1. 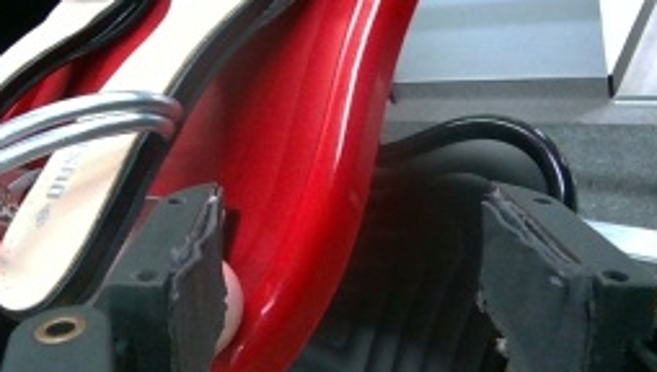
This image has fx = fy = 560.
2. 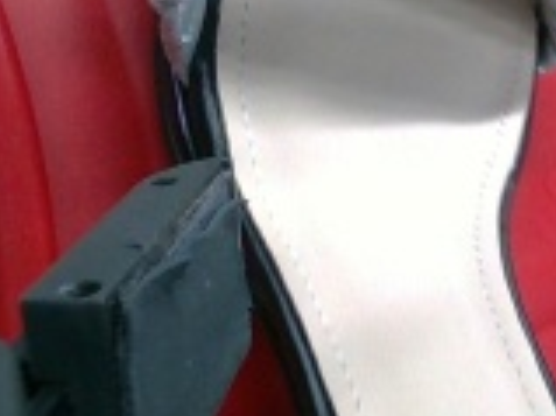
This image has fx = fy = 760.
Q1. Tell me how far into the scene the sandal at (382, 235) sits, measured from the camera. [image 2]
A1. 131mm

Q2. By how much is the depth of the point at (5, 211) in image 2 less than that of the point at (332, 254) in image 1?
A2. 43mm

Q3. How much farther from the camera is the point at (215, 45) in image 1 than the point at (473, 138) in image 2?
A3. 42mm

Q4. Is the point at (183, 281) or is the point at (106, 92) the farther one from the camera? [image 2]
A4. the point at (106, 92)

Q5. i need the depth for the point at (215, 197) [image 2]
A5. 95mm

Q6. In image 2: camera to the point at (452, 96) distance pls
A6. 157mm

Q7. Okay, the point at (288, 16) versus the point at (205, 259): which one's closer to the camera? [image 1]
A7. the point at (205, 259)

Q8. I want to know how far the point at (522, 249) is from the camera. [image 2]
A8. 184mm

